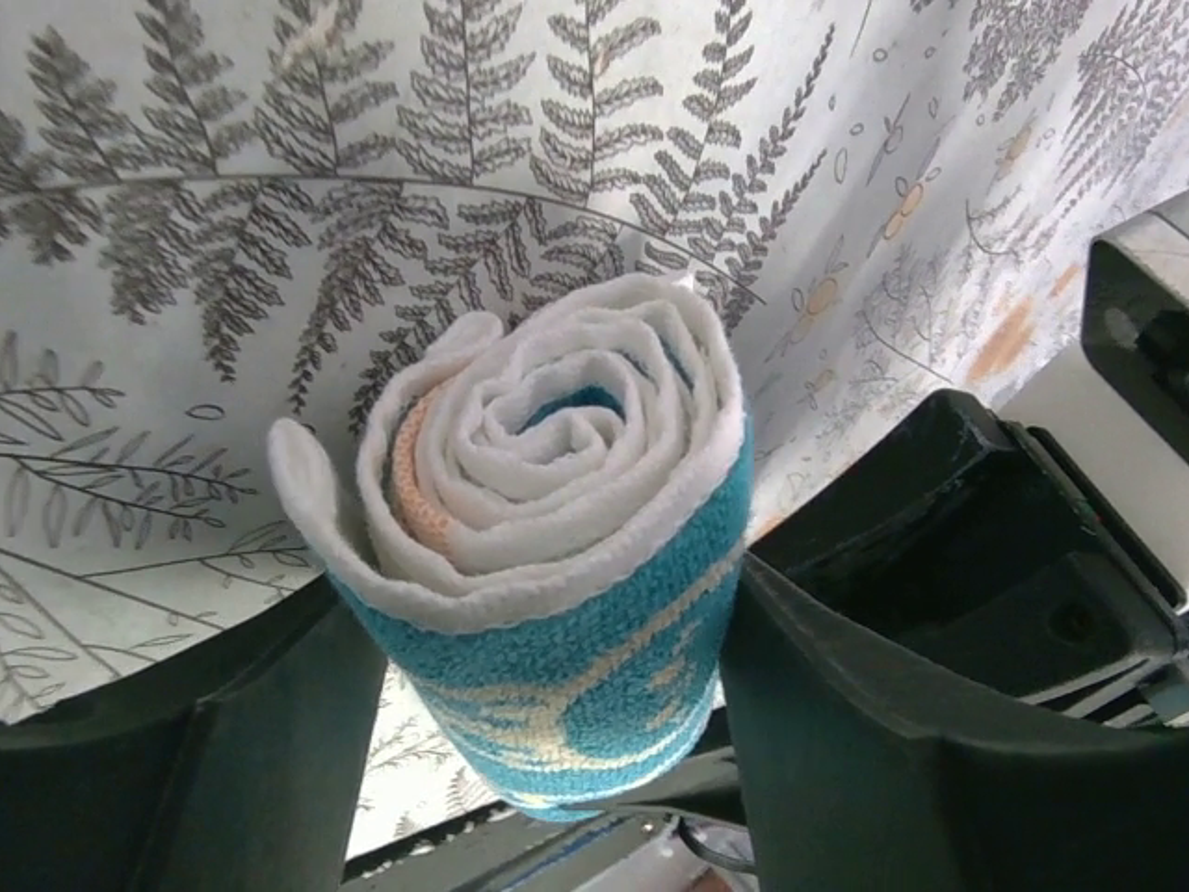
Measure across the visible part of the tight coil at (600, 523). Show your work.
Real size ≈ 5.4 cm
Edge pixels: (381, 649), (749, 439)
Apparent size = √((749 − 381)² + (649 − 439)²) = 424 px
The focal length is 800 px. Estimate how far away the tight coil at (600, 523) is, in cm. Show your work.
Distance = focal length × real size ÷ apparent size = 800 × 5.4 ÷ 424 = 10.2 cm
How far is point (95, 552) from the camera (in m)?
0.107
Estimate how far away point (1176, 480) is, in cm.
16.2
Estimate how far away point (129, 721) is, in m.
0.067
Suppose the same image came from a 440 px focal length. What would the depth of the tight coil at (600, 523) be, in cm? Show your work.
Distance = focal length × real size ÷ apparent size = 440 × 5.4 ÷ 424 = 5.6 cm
